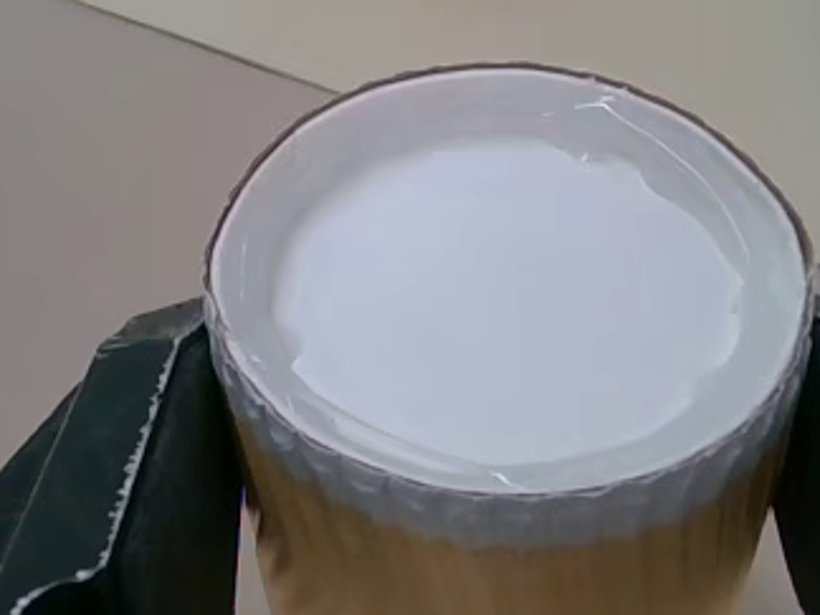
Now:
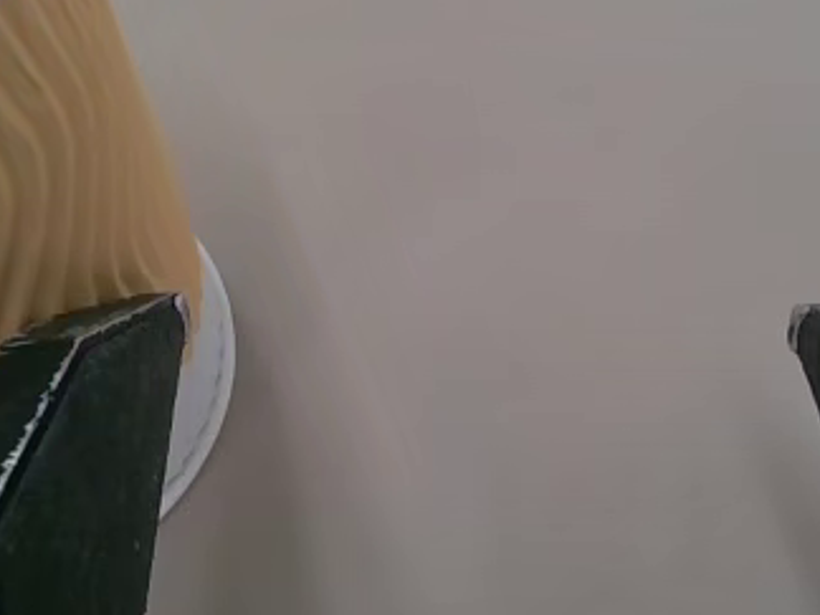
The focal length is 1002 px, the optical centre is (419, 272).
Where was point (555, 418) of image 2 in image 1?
out of view
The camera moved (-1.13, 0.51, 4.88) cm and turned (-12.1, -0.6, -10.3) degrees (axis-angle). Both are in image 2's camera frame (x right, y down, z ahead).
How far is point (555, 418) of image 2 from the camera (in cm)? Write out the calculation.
In image 1: out of view, so can't triangulate
Depth by eye ≈ 15.4 cm
